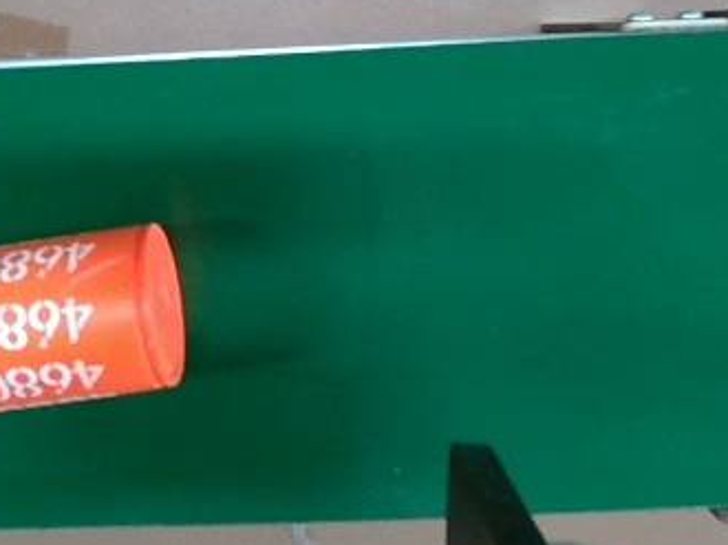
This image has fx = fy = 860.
Question: Do we move right or left to line up with the orange cylinder at (25,325)?
[A] left
[B] right
Answer: [A]

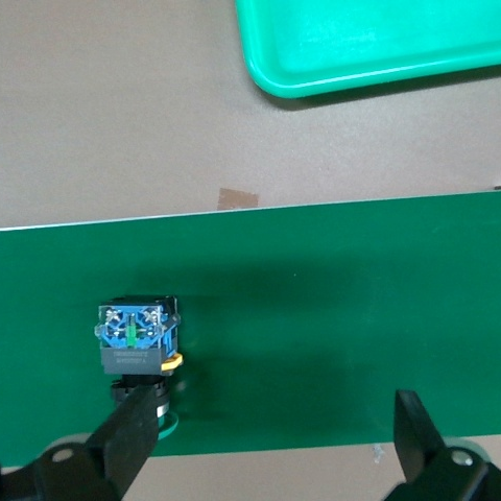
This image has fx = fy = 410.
Question: Do we move right or left to line up with the green button at (138,346)?
[A] right
[B] left
Answer: [B]

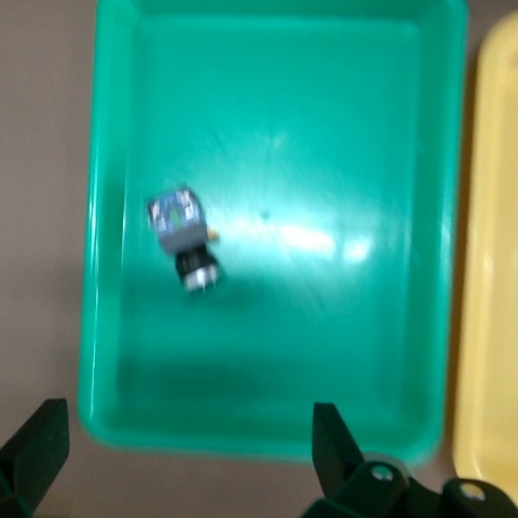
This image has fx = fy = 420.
Question: Do we move right or left to line up with the green tray at (283,109)?
[A] left
[B] right
Answer: [B]

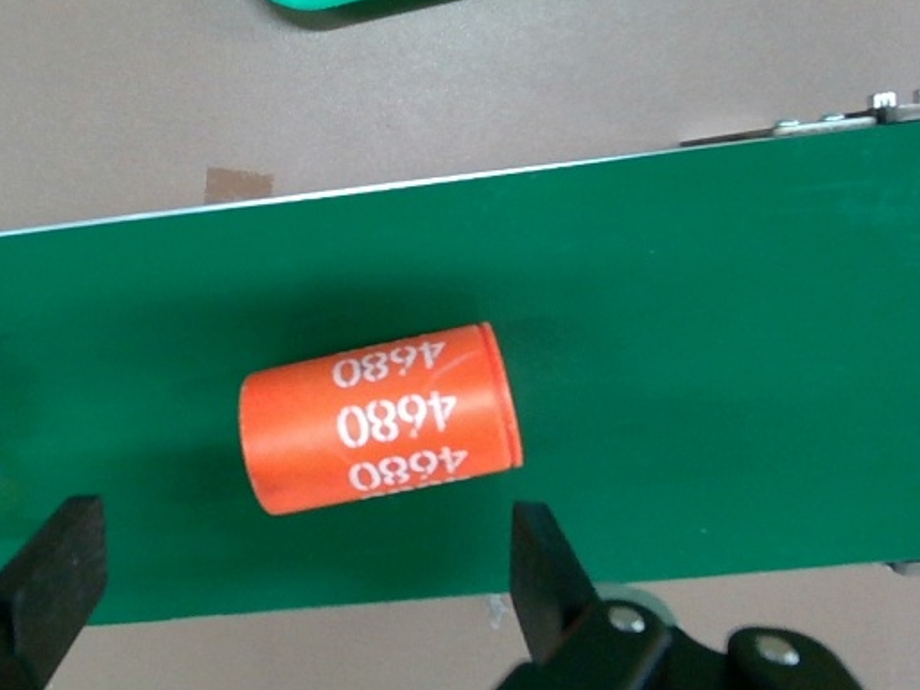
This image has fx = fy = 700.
Question: Do we move right or left to line up with the orange cylinder at (377,418)?
[A] left
[B] right
Answer: [B]

